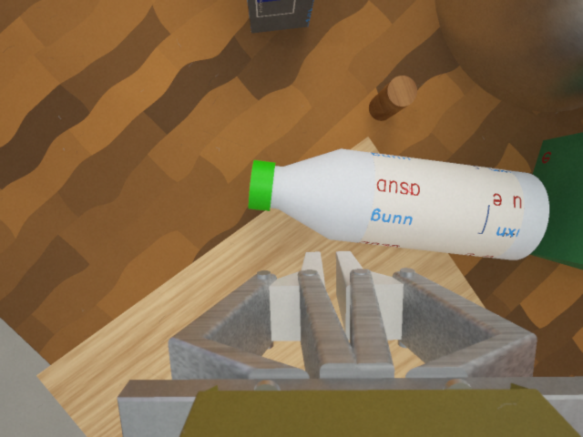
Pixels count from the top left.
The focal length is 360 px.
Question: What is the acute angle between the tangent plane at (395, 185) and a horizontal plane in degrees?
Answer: 17

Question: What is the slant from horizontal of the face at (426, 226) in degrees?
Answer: 26

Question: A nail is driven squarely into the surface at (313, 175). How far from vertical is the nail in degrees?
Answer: 35

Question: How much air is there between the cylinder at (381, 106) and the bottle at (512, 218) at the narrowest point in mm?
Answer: 27

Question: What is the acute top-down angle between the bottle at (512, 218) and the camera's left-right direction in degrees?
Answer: 7

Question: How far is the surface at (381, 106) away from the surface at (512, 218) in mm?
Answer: 101

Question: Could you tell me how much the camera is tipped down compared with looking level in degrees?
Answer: 85

